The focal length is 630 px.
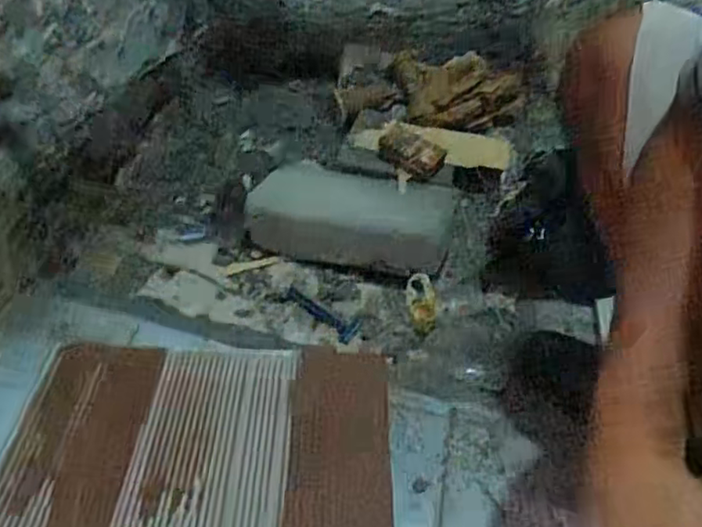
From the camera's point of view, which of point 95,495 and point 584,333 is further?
point 584,333

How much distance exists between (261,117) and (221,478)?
0.70 m

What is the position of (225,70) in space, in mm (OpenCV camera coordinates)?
(-234, -360, 1149)

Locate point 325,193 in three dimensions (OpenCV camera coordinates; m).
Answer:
(-0.043, -0.117, 1.028)

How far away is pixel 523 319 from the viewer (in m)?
0.88

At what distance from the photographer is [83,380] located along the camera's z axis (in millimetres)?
693

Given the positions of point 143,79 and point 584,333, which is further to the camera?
point 143,79

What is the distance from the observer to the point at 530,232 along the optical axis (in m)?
0.94

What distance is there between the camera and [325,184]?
104.4 cm

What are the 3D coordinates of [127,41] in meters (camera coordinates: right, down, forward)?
(-0.350, -0.348, 0.962)

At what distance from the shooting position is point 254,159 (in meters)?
1.12

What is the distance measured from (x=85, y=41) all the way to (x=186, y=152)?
26.5 centimetres

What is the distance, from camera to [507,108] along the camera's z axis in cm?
115.4

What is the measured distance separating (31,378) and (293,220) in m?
0.42

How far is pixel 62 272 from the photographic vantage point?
832 mm

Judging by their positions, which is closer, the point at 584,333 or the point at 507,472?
the point at 507,472

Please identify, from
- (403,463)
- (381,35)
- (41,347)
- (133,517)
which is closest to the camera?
(133,517)

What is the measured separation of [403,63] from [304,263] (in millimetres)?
541

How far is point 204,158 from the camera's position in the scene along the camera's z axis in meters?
1.11

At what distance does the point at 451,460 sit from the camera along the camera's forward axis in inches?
27.55

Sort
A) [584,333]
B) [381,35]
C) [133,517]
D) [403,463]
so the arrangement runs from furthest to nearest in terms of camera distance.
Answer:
[381,35], [584,333], [403,463], [133,517]

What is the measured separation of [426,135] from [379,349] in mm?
425

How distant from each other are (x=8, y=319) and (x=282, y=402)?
353 mm
